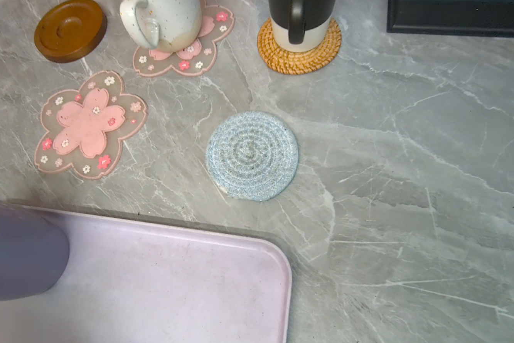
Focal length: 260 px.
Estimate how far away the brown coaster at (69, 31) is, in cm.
37.6
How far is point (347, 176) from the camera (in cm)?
28.0
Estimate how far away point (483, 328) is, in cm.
22.5
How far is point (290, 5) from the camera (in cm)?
24.8
